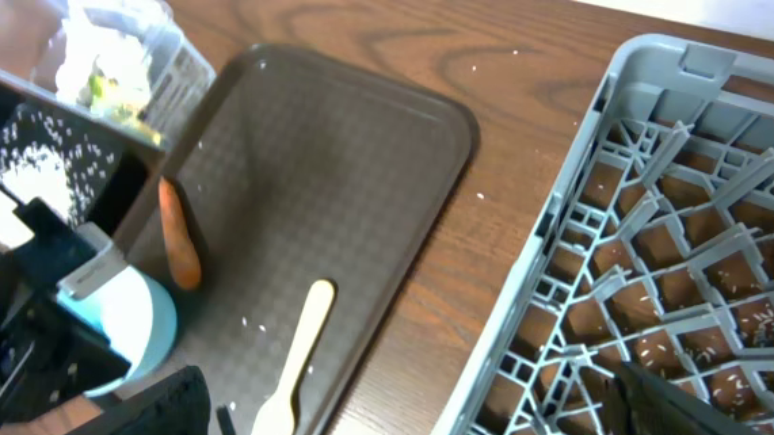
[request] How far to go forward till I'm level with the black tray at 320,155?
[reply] about 36.9 centimeters
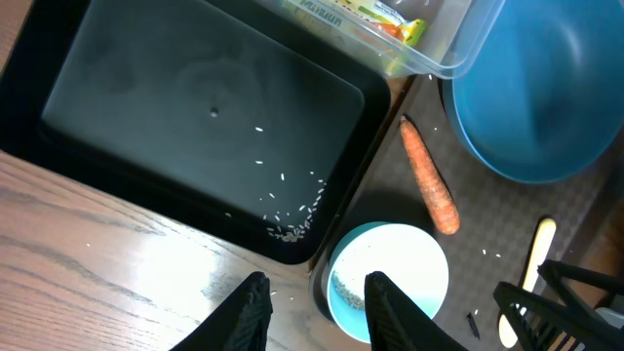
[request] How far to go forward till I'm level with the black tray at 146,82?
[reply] about 20.9 centimeters
